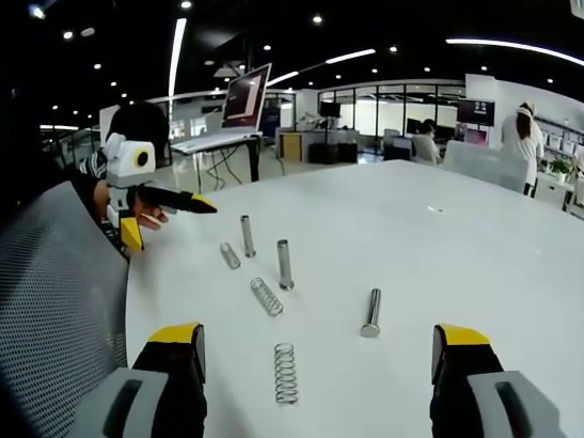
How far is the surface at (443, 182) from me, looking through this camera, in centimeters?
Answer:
70 cm
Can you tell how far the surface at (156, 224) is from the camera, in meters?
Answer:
0.35 m
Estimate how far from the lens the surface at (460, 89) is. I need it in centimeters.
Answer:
312 cm
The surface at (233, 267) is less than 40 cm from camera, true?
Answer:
Yes
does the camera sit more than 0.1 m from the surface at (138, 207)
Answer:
Yes
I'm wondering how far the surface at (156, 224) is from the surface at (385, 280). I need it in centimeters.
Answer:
37 cm
